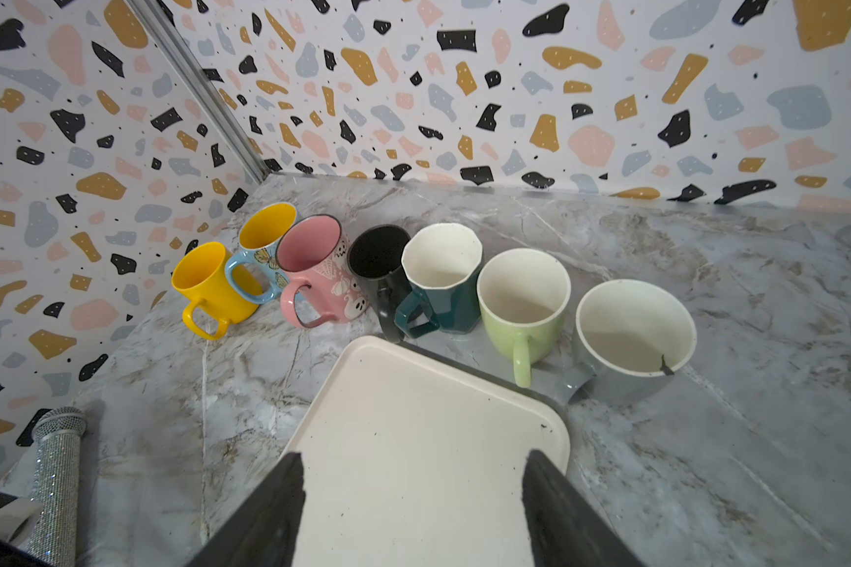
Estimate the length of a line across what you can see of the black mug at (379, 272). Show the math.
Real span ≈ 12.3 cm
Edges: (378, 225), (381, 327)
Span in the image = √((381 - 378)² + (327 - 225)²) = 102 px
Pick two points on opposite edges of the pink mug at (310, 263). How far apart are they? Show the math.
Real span ≈ 12.6 cm
Edges: (296, 223), (330, 321)
Span in the image = √((330 - 296)² + (321 - 223)²) = 104 px
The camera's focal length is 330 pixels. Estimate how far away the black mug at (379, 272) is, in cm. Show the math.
Distance from the camera = focal length · real span / span in the image = 330 · 12.3 / 102 = 39.8 cm
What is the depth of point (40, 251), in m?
0.513
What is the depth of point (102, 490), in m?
0.412
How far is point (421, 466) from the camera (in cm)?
33.2
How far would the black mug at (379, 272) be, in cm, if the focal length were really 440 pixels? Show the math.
Distance from the camera = focal length · real span / span in the image = 440 · 12.3 / 102 = 53.1 cm
